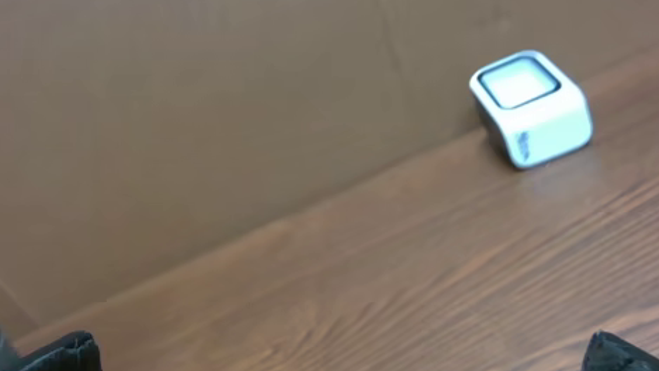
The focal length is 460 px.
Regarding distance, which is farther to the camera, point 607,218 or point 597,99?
point 597,99

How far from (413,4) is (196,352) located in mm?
484

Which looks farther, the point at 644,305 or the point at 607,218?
the point at 607,218

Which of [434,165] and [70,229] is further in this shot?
[70,229]

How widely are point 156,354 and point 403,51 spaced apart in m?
0.473

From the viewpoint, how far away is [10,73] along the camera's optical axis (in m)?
0.569

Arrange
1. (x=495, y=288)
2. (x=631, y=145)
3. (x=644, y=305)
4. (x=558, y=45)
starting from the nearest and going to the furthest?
(x=644, y=305)
(x=495, y=288)
(x=631, y=145)
(x=558, y=45)

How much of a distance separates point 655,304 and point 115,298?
25.39 inches

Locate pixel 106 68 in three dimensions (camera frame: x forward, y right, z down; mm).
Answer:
(577, -281, -147)

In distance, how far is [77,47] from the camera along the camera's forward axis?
565 millimetres

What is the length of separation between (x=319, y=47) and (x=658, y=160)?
15.55 inches

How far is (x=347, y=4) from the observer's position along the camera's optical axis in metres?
0.575

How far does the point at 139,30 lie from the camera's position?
56.3 cm

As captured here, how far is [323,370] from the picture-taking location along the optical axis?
1.218ft

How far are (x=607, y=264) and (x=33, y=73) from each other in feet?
2.156

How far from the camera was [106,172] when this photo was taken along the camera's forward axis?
0.629m

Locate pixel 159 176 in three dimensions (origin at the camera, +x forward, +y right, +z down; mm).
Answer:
(638, -237, -12)

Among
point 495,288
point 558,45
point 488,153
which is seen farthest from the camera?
point 558,45

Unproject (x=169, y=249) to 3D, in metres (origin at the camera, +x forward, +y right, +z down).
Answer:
(0.681, -0.239, 0.096)

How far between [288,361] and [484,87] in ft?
1.231

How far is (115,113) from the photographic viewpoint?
23.61 inches

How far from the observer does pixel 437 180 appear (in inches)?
22.32

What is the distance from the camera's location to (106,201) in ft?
2.115
